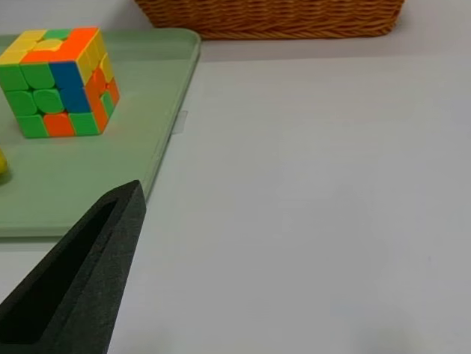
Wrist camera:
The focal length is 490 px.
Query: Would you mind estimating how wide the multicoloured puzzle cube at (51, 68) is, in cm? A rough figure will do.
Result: Approx. 7 centimetres.
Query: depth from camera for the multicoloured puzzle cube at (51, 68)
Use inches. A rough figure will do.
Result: Approx. 12 inches.
